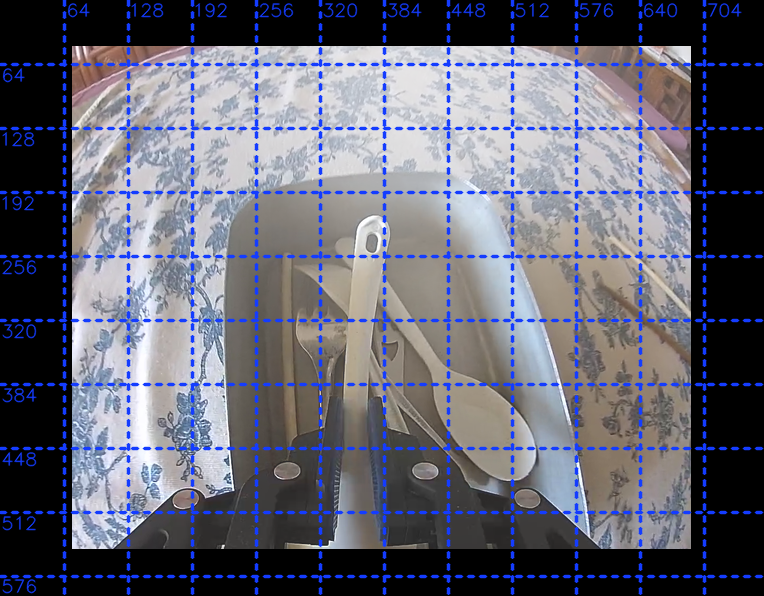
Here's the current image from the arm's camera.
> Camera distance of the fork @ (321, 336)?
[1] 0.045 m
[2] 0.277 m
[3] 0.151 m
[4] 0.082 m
[3] 0.151 m
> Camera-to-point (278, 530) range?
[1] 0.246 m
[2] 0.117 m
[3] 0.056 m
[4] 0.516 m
[3] 0.056 m
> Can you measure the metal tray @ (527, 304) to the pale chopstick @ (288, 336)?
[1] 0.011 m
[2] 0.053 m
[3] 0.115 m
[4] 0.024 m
[3] 0.115 m
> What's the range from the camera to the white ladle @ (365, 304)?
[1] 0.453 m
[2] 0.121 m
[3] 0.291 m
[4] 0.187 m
[2] 0.121 m
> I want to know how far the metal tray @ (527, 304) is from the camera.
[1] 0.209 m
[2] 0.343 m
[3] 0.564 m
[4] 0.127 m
[4] 0.127 m
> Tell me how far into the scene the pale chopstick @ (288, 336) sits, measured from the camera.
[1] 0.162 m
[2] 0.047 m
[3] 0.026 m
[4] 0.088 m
[1] 0.162 m
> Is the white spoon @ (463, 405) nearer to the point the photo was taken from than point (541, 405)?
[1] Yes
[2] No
[2] No
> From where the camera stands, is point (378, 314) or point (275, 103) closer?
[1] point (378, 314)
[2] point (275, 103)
[1] point (378, 314)
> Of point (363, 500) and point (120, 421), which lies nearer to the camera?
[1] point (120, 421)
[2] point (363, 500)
[2] point (363, 500)
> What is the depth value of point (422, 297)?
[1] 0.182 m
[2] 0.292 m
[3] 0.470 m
[1] 0.182 m
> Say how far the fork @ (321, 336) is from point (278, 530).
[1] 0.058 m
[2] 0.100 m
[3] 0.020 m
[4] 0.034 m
[2] 0.100 m
